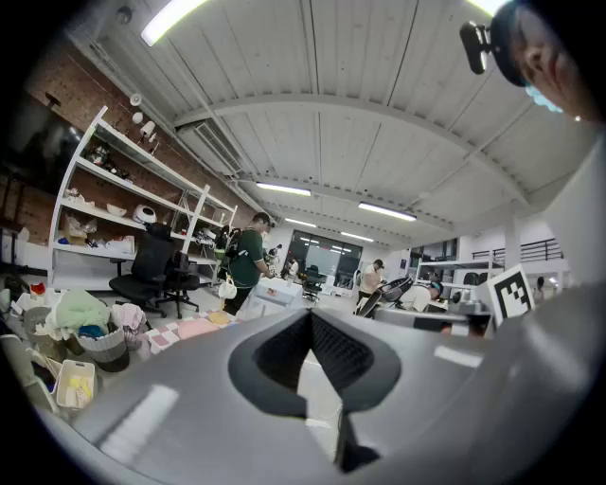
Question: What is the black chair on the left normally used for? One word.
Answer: Sitting

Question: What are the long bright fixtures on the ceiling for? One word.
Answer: Lighting

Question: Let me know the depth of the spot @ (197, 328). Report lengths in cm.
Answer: 66 centimetres

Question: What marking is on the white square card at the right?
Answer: A black-and-white blocky marker pattern

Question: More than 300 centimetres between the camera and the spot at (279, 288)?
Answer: No

